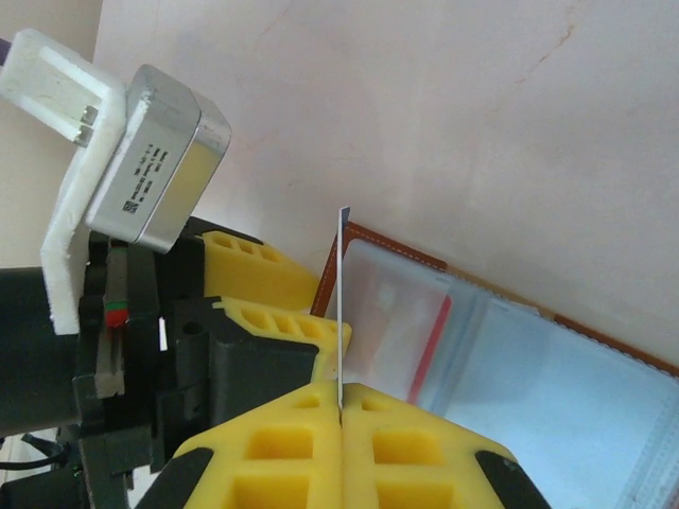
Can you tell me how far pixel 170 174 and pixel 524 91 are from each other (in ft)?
0.410

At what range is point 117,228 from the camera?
0.119 metres

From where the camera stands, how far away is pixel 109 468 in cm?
12.2

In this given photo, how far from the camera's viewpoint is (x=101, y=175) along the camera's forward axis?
11.1cm

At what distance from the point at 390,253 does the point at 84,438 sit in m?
0.127

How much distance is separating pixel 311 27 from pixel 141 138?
16.5 cm

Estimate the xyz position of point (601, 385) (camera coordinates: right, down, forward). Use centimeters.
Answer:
(8.0, 4.0, 12.5)

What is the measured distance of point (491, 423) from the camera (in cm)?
14.4

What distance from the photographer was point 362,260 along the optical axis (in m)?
0.193

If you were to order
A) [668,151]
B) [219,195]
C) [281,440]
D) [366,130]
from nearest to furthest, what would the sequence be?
1. [281,440]
2. [668,151]
3. [366,130]
4. [219,195]

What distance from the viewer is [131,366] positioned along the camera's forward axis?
130 millimetres

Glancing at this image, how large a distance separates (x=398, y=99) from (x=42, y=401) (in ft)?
0.581

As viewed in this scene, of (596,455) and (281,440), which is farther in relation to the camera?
(596,455)

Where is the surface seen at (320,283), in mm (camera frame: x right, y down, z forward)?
(-8, 15, 209)

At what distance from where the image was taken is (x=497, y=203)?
6.05 inches

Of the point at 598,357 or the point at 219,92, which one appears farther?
the point at 219,92

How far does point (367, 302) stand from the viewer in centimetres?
18.8

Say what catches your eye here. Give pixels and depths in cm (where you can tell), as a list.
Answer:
- thin pale credit card (340,286)
- white bracket (89,170): 10.8 cm
